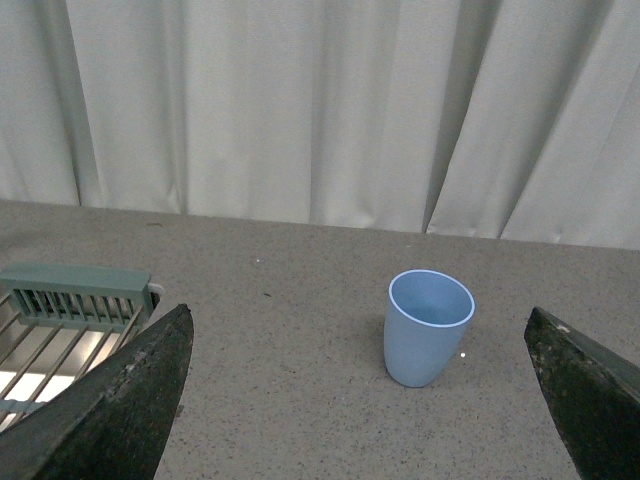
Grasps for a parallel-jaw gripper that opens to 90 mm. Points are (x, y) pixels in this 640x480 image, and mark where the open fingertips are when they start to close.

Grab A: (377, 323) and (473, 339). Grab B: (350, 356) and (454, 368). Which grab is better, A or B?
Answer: A

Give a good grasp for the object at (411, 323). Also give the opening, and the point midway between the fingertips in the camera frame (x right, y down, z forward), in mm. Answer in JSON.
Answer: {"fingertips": [[380, 304], [472, 334]], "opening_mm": 90, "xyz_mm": [102, 70, 385]}

